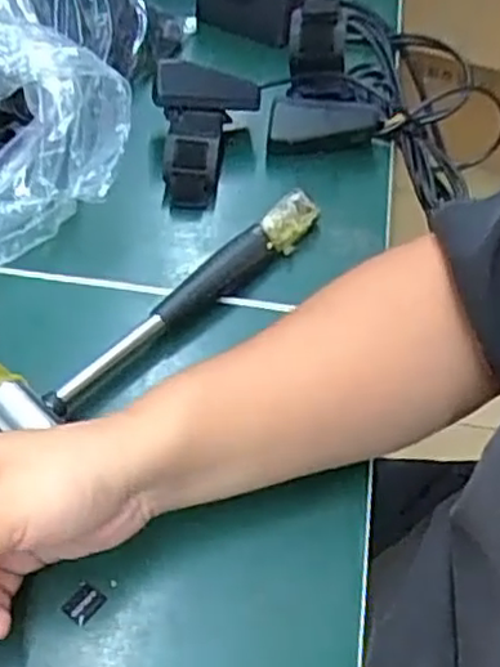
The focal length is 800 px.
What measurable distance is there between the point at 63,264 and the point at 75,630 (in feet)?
0.76

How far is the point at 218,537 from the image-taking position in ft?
1.36

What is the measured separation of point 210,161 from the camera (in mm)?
539

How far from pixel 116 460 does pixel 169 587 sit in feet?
0.32

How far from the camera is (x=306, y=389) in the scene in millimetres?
385

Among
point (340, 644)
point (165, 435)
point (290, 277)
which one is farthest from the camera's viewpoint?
point (290, 277)

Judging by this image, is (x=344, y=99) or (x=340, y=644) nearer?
(x=340, y=644)

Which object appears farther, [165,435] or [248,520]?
[248,520]

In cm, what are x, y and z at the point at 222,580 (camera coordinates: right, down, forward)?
(-1.4, 12.9, 40.3)

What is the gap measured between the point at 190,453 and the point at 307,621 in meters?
0.11

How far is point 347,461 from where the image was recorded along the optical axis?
42.1cm

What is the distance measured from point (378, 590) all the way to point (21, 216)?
0.994ft

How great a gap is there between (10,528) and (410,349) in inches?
8.25

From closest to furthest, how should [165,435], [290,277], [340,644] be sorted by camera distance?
[165,435] < [340,644] < [290,277]

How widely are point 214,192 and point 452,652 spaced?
1.089ft

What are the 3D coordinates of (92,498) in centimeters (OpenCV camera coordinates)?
(-6.8, 7.1, 33.1)

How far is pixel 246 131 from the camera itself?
0.58 m

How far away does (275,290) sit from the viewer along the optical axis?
0.51 m

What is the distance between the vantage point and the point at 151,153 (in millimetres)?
585

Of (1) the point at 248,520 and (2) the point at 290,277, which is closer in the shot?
(1) the point at 248,520

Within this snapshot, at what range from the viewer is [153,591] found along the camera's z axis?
0.39m

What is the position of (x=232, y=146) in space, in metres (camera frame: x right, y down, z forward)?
(-0.014, -0.126, 0.578)

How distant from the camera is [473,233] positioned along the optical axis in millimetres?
399
